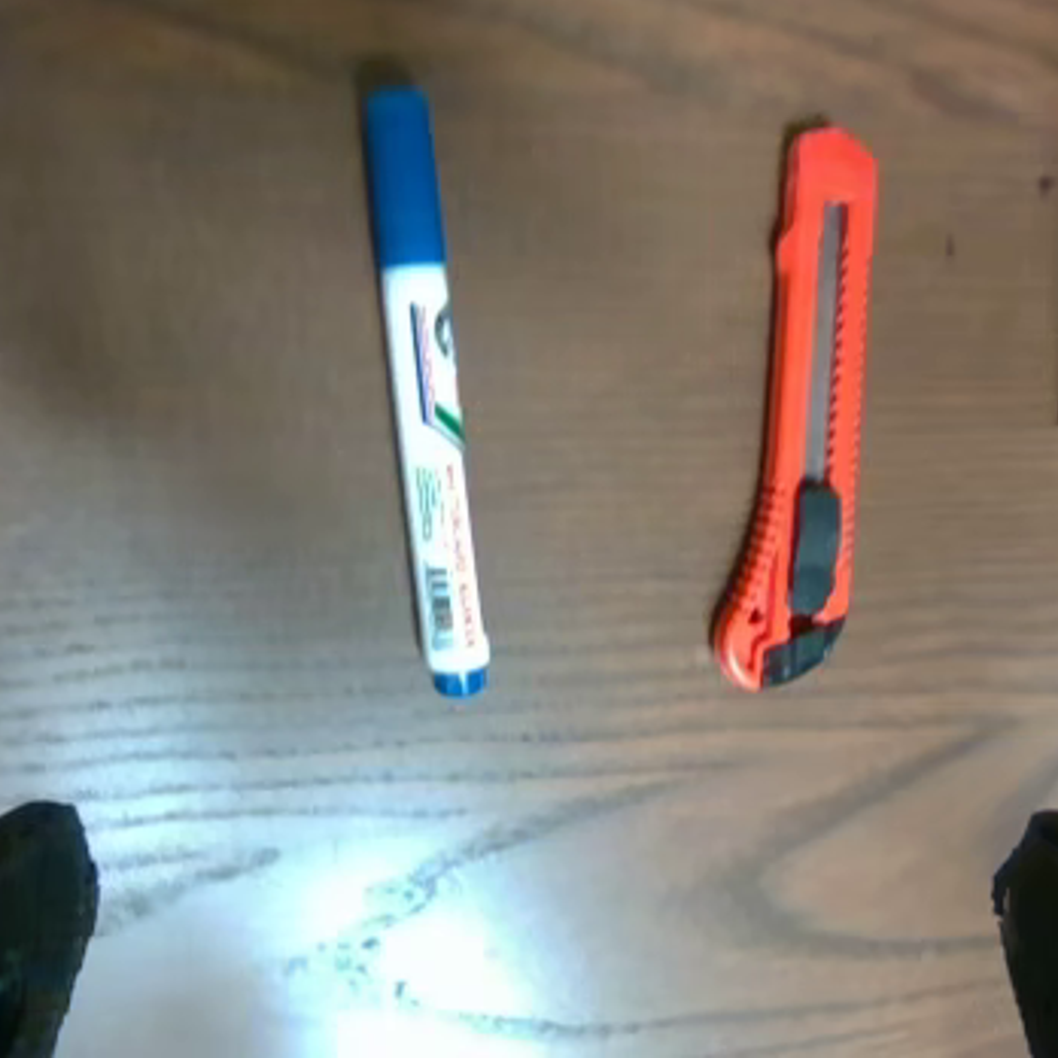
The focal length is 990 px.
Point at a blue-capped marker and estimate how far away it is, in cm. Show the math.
Location: (405, 220)
Edge pixels: (392, 89), (459, 697)
Size in the image = sqrt((459 - 392)**2 + (697 - 89)**2) = 612 px
Physical size ~ 13.8 cm
Depth = focal length * physical size / size in the image = 990 * 13.8 / 612 = 22.3 cm
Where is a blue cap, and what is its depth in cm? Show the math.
Location: (399, 159)
Edge pixels: (393, 90), (411, 262)
Size in the image = sqrt((411 - 393)**2 + (262 - 90)**2) = 173 px
Physical size ~ 3.8 cm
Depth = focal length * physical size / size in the image = 990 * 3.8 / 173 = 21.7 cm
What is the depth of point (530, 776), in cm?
25.9
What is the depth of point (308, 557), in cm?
23.4
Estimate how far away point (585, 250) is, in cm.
24.6
